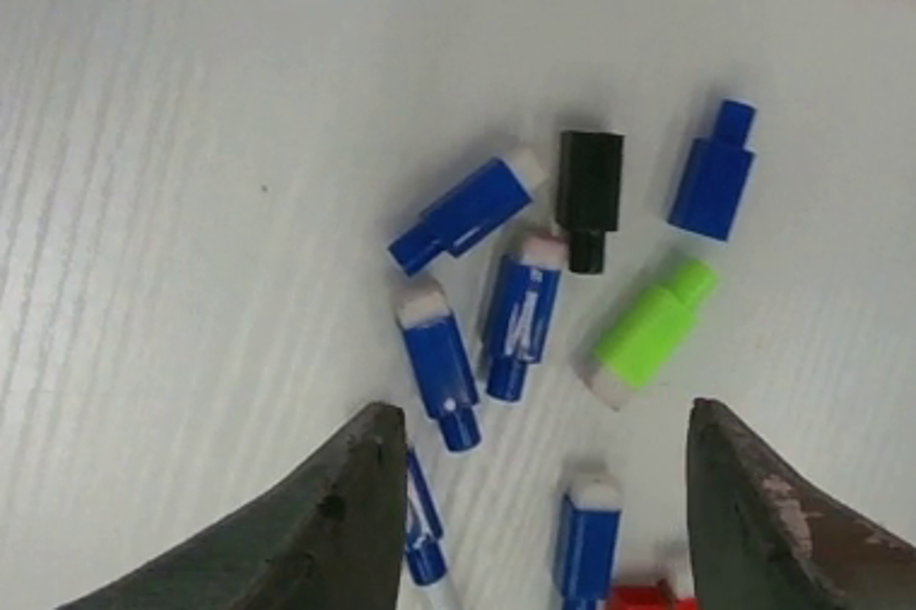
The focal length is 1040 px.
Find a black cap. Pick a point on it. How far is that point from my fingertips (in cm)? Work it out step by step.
Where the fingertips would meet: pixel (545, 422), depth ≈ 14.9 cm
Black cap: pixel (589, 150), depth ≈ 24.1 cm
Ahead = object depth − fingertip depth = 24.1 − 14.9 = 9.2 cm
Right of the fingertips ≈ 0.9 cm
Down from the fingertips ≈ -5.1 cm
Total distance = √(ahead² + right² + down²) = √(9.2² + 0.9² + (-5.1)²) = 10.6 cm
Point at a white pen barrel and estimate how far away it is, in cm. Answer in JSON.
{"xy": [439, 596], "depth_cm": 25.8}
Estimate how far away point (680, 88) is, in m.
0.25
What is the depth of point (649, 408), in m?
0.27
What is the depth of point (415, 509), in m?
0.25
